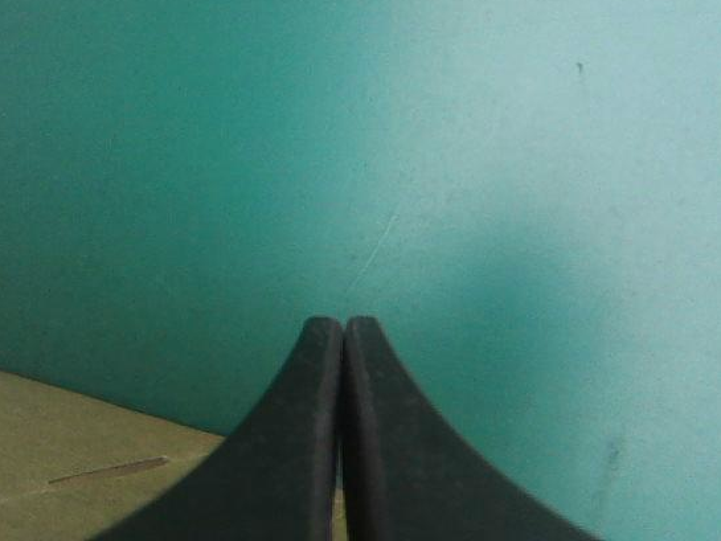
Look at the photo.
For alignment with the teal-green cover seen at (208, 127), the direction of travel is left.
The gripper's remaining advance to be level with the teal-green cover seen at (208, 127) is 0.186 m.
